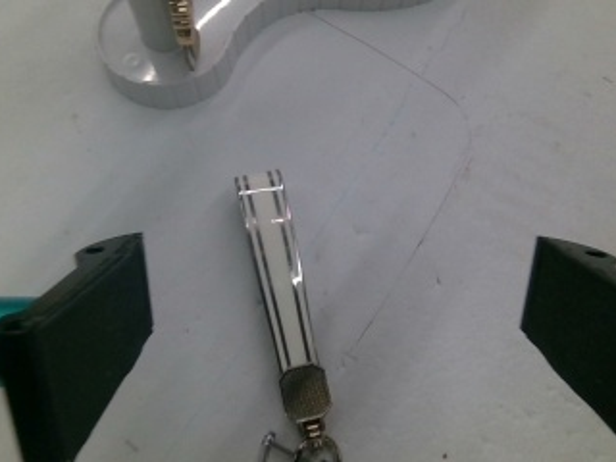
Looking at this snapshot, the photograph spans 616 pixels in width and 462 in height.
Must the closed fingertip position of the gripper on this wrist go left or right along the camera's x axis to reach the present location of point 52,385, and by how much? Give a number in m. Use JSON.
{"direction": "left", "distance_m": 0.044}

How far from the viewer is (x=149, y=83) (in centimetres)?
17.0

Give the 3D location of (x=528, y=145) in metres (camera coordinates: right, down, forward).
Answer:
(0.100, -0.039, 0.191)

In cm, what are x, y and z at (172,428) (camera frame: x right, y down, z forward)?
(-4.7, 6.8, 14.3)

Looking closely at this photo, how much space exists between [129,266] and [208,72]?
0.118 m

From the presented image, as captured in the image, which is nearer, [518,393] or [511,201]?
[518,393]

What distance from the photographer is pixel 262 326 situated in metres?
0.156

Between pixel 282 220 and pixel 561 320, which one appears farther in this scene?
pixel 282 220

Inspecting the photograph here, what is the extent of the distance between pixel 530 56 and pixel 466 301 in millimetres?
129

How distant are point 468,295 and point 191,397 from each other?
4.41 inches

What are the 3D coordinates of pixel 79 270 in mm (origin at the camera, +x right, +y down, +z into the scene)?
(-42, 7, 76)

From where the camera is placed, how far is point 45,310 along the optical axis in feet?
0.201

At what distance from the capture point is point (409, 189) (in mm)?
179

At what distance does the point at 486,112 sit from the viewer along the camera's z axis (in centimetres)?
19.5

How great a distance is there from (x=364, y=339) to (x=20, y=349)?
122 mm

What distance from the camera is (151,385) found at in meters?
0.146

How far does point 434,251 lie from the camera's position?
0.563 ft

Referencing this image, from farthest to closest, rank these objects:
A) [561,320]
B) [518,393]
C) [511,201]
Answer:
[511,201], [518,393], [561,320]

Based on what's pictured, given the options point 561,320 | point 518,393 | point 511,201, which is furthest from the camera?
point 511,201

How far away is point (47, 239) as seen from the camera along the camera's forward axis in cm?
15.9

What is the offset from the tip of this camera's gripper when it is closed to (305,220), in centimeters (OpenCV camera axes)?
(-0.7, -1.2, 5.7)

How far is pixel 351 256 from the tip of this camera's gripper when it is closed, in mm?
55

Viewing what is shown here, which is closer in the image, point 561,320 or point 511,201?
point 561,320

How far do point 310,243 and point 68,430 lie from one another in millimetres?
114

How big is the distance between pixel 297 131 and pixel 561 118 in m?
0.124

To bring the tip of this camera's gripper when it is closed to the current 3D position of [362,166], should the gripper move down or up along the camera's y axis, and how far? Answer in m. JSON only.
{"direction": "up", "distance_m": 0.035}

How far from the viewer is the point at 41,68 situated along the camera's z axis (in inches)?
7.13
